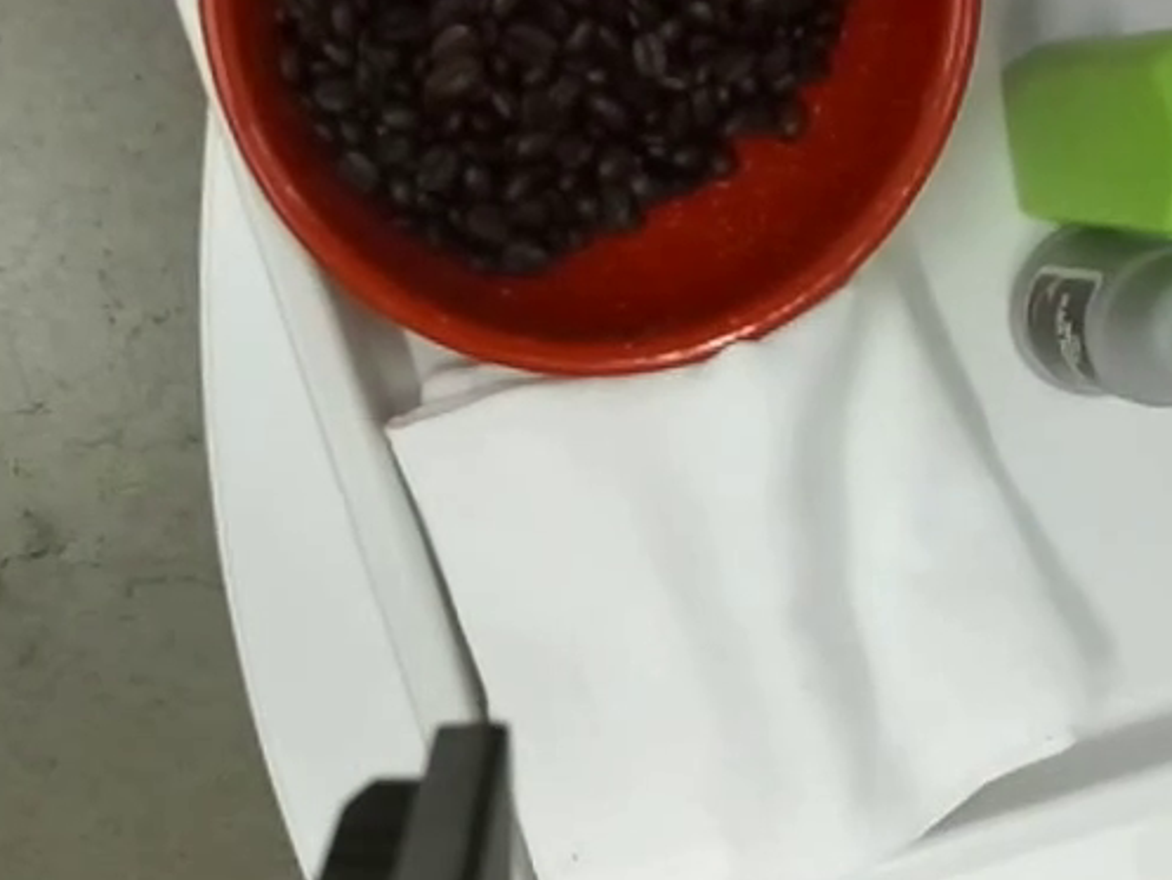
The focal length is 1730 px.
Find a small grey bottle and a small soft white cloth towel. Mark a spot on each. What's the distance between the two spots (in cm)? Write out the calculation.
Small grey bottle: pixel (1144, 324), depth ≈ 37.7 cm
Small soft white cloth towel: pixel (767, 626), depth ≈ 42.9 cm
Difference across the image ≈ 10.3 cm
Depth difference = 42.9 − 37.7 = 5.2 cm
Distance = √(difference across the image² + depth difference²) = √(10.3² + 5.2²) = 11.5 cm
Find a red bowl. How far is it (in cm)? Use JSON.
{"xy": [746, 248], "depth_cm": 40.3}
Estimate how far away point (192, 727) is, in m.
1.244
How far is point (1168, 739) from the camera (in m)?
0.466
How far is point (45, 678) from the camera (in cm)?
122.5
